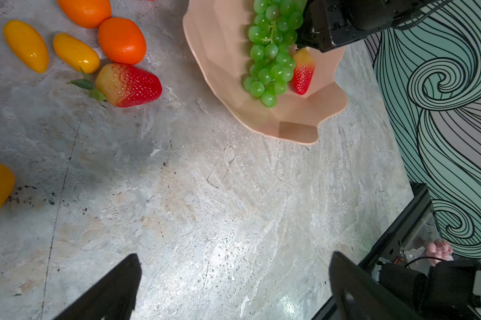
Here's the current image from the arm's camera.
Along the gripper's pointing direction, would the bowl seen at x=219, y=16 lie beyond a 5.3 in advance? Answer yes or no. yes
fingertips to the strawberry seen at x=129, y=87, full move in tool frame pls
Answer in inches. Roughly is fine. 4 left; 2 up; 5 forward
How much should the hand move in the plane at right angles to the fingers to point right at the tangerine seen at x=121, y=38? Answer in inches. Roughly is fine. 4 left; 4 up
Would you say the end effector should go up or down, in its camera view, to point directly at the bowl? up
